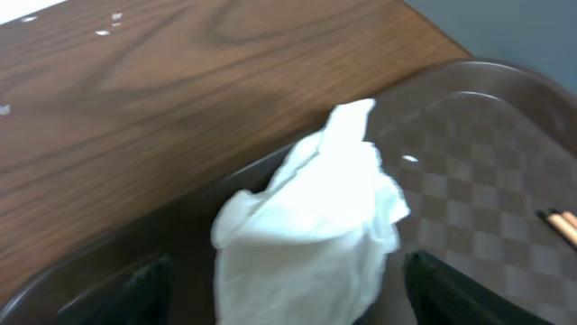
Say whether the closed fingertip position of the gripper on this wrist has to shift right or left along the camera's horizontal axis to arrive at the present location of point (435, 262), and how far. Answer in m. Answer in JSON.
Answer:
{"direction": "right", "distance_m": 0.042}

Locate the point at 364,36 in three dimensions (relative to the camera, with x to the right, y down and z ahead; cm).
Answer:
(5.3, -9.0, 20.8)

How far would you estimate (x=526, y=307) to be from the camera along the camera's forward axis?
0.123 m

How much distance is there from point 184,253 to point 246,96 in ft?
0.326

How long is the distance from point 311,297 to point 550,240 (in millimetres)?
115

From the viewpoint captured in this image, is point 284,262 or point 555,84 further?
point 555,84

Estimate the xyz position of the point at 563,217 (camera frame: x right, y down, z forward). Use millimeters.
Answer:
(129, 26, 137)

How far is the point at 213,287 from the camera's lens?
5.11 inches

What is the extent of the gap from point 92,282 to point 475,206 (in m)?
0.183

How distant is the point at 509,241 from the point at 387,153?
0.227 feet

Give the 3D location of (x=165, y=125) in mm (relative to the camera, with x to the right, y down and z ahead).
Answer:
(-76, -23, 176)

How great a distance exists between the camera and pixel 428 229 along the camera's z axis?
0.454 ft

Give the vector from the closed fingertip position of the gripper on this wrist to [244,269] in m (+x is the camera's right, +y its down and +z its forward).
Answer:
(-0.018, 0.010, 0.026)

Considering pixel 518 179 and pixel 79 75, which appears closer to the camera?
pixel 518 179

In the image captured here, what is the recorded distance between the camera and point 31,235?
0.481 feet

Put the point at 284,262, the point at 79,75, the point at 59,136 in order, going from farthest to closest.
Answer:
the point at 79,75 → the point at 59,136 → the point at 284,262

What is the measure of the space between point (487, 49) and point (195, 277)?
21.5 cm

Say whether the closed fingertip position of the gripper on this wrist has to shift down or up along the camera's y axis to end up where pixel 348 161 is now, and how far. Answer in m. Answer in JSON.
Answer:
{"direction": "up", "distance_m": 0.035}

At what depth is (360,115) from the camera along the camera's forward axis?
141 mm

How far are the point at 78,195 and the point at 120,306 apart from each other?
4.64 inches

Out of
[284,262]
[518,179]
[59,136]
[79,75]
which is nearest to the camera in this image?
[284,262]

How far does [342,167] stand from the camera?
5.36 inches

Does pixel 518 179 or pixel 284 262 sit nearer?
pixel 284 262

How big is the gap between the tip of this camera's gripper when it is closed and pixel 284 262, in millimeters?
27

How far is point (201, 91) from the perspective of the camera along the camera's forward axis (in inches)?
7.38

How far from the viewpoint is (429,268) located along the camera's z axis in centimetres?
8.2

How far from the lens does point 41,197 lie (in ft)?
0.512
